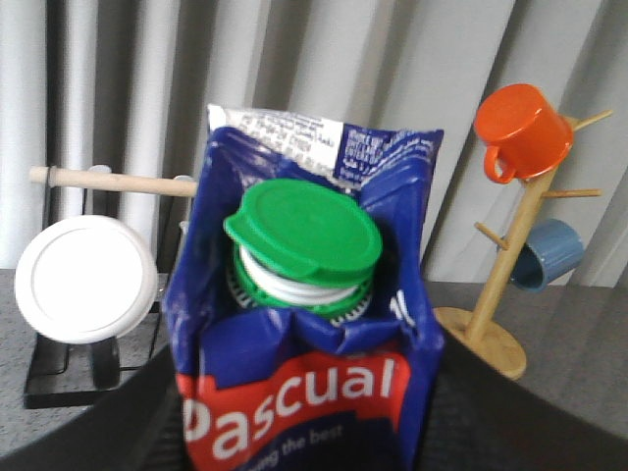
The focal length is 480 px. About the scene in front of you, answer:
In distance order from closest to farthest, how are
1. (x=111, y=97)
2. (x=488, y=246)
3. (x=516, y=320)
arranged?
(x=111, y=97) < (x=516, y=320) < (x=488, y=246)

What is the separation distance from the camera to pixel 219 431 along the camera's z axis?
78 mm

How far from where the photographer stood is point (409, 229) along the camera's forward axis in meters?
0.091

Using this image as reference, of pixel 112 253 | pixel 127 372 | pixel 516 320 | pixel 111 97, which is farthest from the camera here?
pixel 516 320

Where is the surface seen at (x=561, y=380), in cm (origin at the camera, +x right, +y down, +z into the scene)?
(28.9, 19.4, 56.6)

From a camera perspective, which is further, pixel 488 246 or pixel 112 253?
pixel 488 246

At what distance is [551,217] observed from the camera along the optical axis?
77.4 centimetres

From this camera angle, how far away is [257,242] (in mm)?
81

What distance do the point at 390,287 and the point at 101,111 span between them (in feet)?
1.647

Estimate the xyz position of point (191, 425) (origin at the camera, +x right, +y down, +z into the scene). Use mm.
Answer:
(-19, 33, 75)

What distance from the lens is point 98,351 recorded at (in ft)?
1.078

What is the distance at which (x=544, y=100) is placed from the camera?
443 mm

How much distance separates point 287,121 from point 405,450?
71 millimetres

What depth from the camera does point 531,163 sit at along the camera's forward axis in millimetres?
466

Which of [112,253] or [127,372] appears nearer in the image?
[112,253]

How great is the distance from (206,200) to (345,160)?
0.110 feet

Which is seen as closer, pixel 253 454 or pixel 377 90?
pixel 253 454

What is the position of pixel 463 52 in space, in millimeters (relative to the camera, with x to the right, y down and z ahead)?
(177, -191, 573)

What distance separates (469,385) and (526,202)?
49.3cm

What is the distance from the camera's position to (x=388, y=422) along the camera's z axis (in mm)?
92

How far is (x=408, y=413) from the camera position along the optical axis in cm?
8.9

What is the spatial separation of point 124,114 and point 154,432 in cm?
51.1

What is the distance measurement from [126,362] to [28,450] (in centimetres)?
41.5
